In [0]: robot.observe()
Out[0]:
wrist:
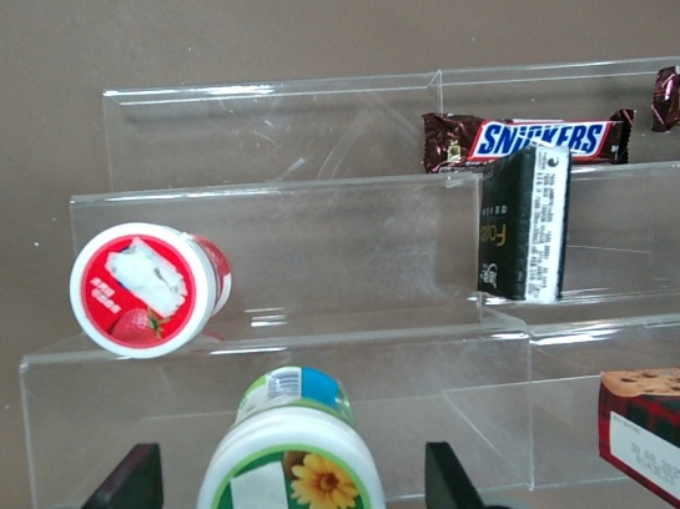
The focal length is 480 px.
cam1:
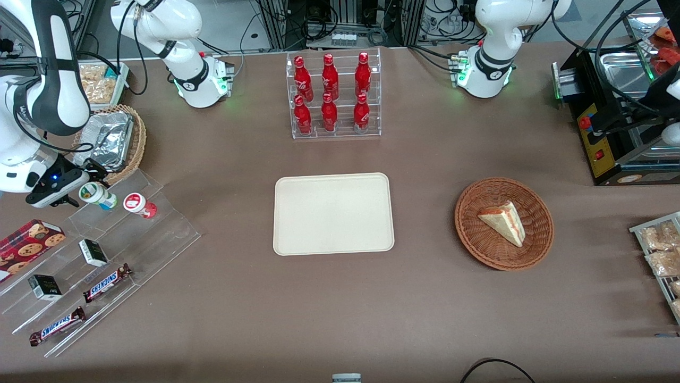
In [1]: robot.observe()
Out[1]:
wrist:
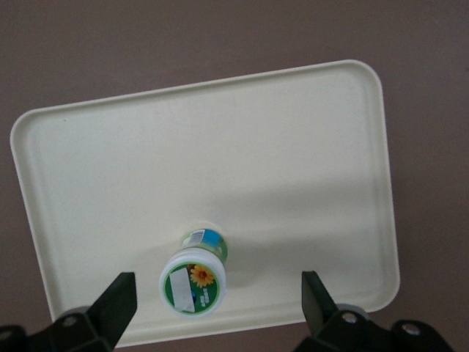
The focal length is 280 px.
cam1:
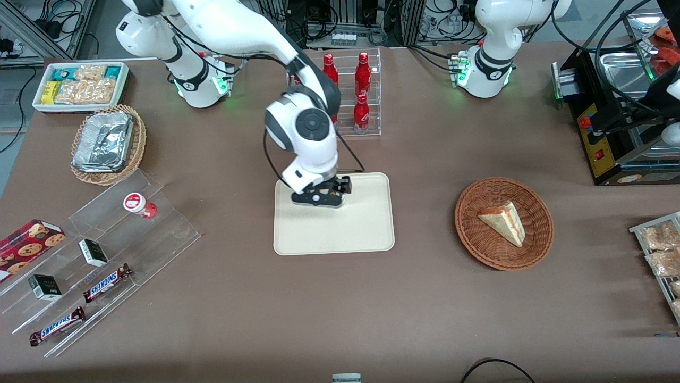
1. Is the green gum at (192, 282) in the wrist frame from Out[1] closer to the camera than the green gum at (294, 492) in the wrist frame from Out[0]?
no
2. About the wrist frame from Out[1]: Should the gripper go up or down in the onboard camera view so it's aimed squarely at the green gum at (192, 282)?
down
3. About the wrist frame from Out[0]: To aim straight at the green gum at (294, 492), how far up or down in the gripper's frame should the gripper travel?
down: 0.001 m
